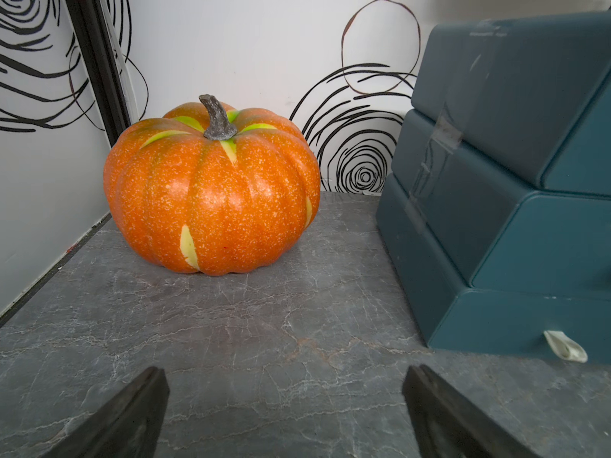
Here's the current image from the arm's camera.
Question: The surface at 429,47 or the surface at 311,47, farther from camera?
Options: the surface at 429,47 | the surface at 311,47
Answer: the surface at 311,47

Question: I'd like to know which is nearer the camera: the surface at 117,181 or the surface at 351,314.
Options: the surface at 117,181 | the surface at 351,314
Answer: the surface at 117,181

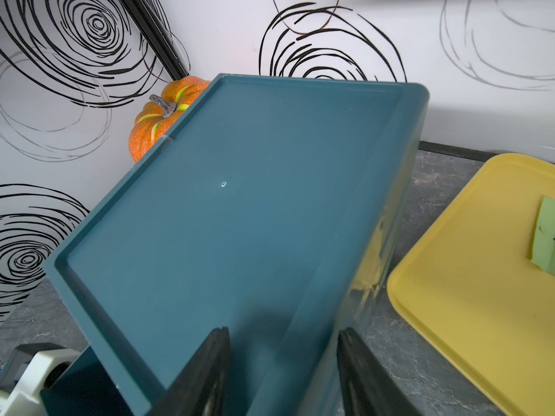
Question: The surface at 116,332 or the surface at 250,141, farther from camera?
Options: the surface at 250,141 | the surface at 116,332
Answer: the surface at 250,141

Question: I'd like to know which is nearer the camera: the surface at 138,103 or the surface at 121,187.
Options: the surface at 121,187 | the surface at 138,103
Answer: the surface at 121,187

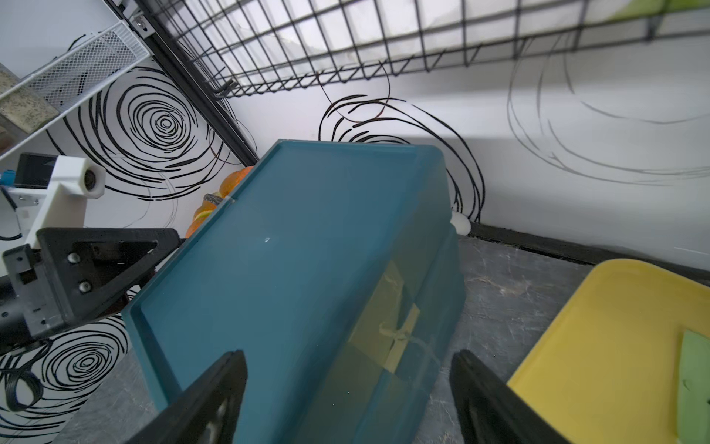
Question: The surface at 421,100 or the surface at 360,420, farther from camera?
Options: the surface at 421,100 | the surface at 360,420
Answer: the surface at 421,100

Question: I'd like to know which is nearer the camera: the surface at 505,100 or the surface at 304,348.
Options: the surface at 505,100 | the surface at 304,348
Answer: the surface at 304,348

